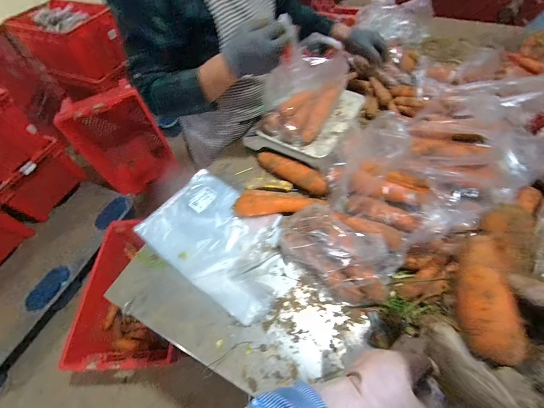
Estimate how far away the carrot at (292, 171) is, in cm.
64.1
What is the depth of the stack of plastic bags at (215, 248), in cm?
58.4
